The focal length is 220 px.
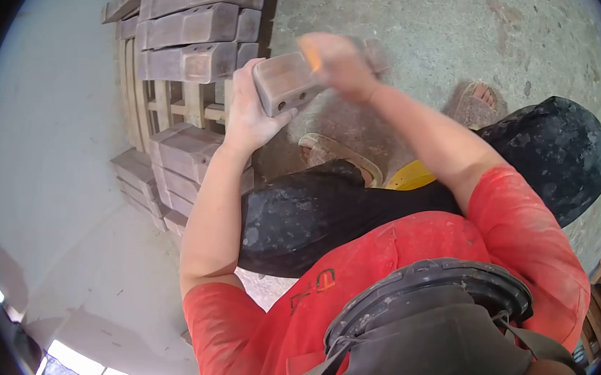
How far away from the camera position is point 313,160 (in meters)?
0.590

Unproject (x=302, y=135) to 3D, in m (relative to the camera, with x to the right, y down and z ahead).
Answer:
(0.005, -0.149, 0.627)

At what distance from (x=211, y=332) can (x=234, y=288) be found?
0.245ft

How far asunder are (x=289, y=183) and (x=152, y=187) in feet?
1.943

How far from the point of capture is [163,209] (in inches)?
28.01

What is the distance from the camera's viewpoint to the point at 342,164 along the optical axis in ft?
1.718

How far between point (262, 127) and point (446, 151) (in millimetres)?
255

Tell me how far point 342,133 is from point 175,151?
17.48 inches

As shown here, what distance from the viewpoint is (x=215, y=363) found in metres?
0.160

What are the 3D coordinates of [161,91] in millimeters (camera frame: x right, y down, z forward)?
(-498, -333, 613)

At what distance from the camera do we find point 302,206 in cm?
34.7

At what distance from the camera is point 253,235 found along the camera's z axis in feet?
1.055

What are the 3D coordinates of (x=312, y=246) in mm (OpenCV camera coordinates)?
(19, 94, 345)

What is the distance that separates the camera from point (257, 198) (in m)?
0.342

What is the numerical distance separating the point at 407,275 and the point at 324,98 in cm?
53.2

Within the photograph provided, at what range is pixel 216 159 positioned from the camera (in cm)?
29.4

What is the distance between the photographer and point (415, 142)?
293mm
